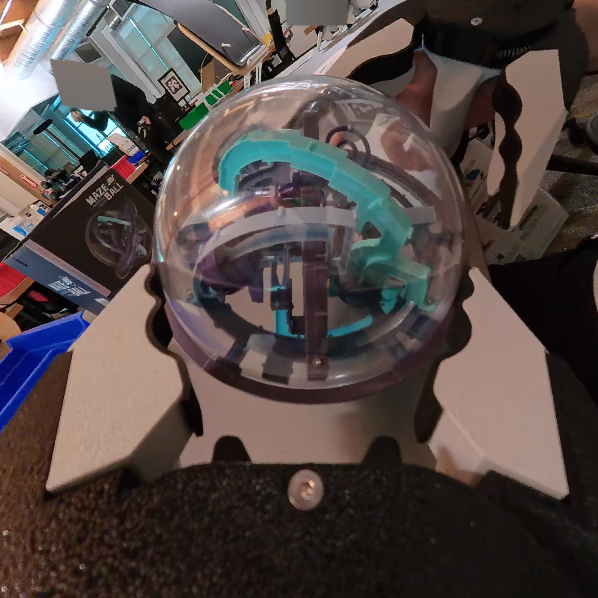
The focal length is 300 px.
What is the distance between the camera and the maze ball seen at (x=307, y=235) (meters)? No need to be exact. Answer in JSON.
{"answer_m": 0.10}
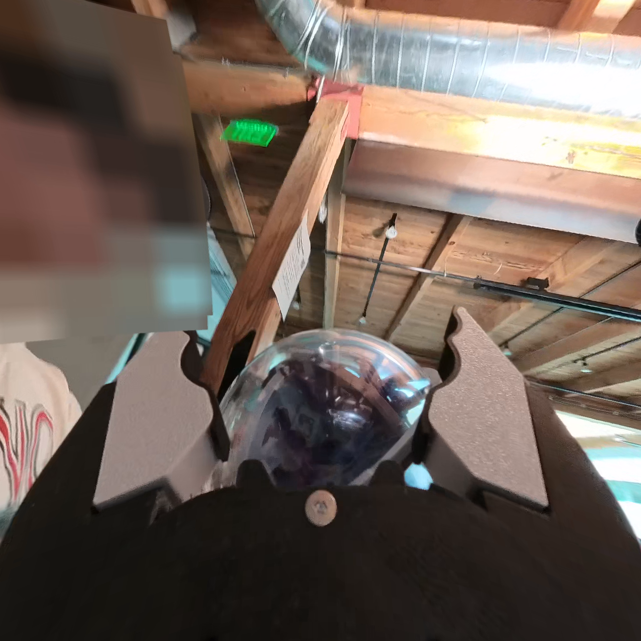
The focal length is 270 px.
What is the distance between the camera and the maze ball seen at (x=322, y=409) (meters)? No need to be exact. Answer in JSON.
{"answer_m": 0.15}
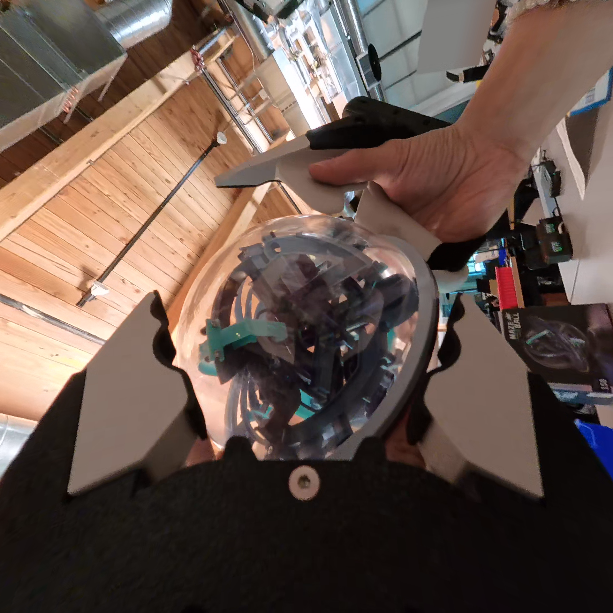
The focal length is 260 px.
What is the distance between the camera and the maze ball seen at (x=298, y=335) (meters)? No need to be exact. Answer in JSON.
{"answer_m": 0.12}
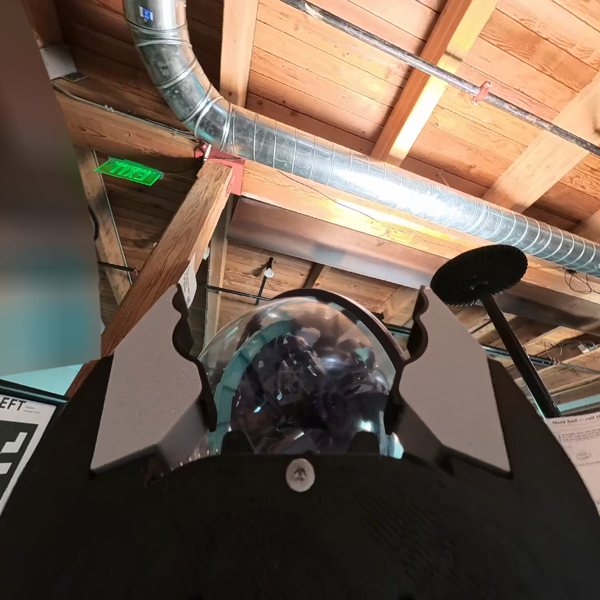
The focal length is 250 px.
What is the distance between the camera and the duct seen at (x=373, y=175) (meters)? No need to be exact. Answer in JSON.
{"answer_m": 1.62}
